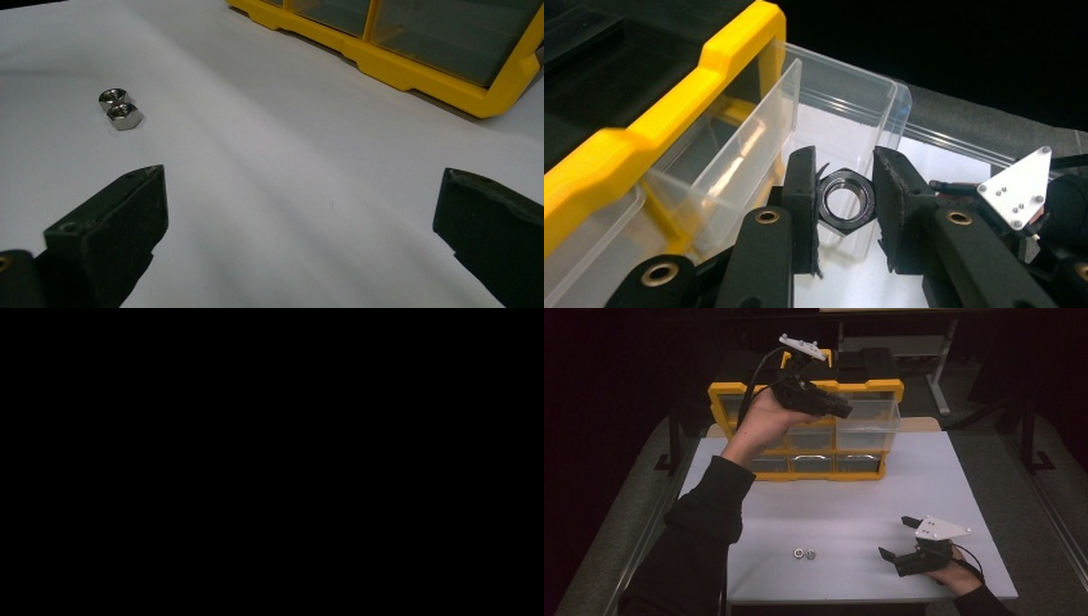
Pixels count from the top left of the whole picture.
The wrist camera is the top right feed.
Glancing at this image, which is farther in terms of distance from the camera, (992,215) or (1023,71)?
(1023,71)

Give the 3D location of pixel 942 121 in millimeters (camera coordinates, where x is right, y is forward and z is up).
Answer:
(638, 1451, 165)

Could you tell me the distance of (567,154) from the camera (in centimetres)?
10.5

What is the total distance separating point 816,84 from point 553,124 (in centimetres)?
14.4

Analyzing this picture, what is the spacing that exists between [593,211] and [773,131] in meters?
0.115

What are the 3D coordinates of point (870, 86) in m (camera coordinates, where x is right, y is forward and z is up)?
(0.036, 0.190, 0.044)

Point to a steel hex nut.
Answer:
(843, 201)

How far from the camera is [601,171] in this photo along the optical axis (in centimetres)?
10.4

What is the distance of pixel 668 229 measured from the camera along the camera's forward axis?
175mm

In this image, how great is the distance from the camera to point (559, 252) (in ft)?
0.345

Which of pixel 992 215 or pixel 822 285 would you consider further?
pixel 822 285

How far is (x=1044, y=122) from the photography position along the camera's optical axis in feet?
4.582

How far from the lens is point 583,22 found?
0.155 metres

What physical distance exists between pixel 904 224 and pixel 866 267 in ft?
1.164

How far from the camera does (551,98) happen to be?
0.129 m

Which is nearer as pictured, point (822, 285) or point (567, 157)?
point (567, 157)

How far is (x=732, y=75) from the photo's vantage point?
159 millimetres

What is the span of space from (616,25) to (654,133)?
0.080m
